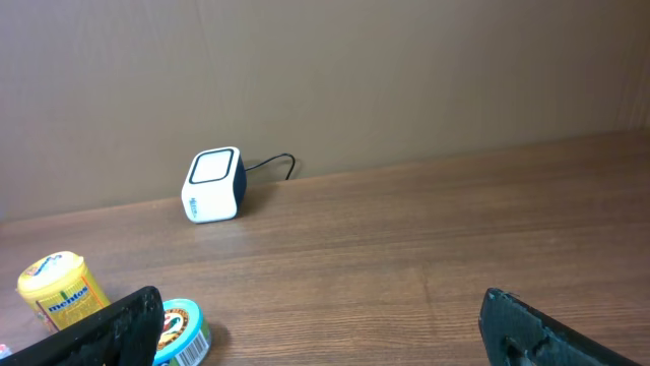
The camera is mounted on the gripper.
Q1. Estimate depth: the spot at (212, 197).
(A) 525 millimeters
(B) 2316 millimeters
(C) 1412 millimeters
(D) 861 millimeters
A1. A

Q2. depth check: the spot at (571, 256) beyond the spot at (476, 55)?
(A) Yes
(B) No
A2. B

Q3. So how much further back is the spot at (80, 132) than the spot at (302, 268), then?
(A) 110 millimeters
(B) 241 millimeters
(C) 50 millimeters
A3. B

